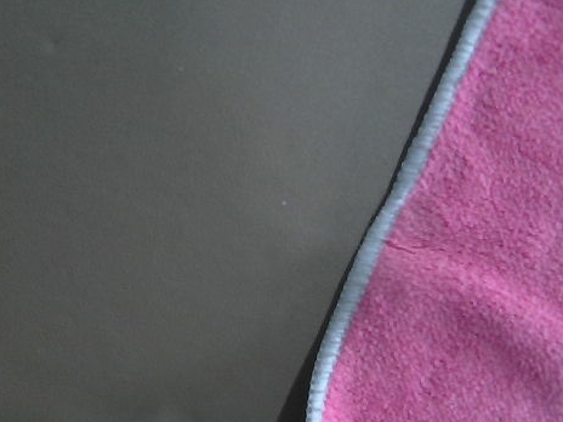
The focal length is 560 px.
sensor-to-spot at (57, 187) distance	180 mm
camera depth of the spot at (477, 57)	184 mm
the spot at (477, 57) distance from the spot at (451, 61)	8 mm
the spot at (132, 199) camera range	181 mm
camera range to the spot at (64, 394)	179 mm
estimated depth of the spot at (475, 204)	184 mm
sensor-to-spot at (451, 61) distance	185 mm
